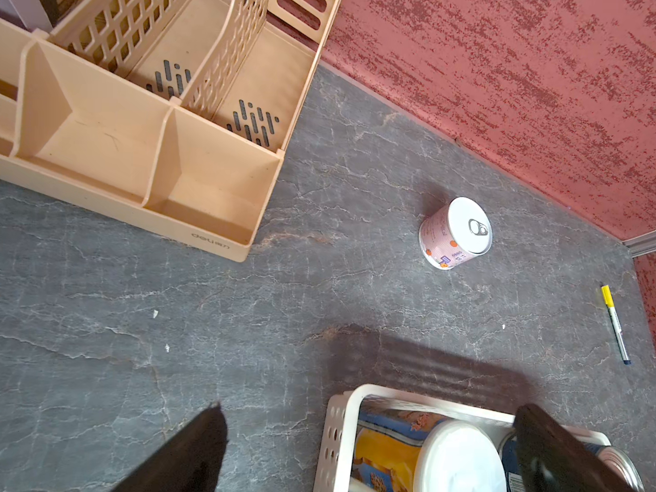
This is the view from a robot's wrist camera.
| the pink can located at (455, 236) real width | 10 cm |
